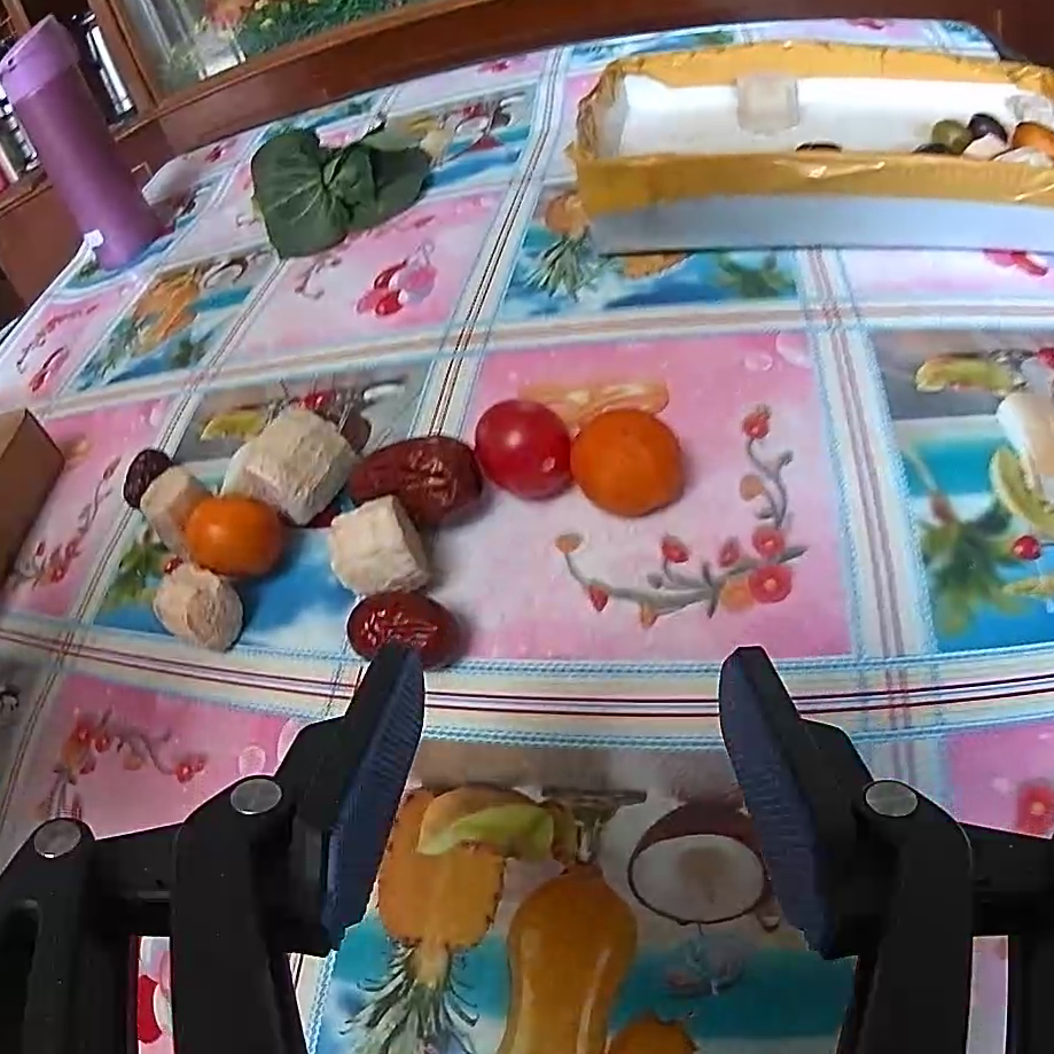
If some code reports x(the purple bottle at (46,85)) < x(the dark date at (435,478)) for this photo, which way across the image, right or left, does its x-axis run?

Right.

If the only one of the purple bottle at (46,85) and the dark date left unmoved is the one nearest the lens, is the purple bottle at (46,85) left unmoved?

No.

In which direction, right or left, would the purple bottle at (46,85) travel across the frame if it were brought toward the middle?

Right.

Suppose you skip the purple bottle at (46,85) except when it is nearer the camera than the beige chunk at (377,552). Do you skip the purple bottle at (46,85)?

Yes.

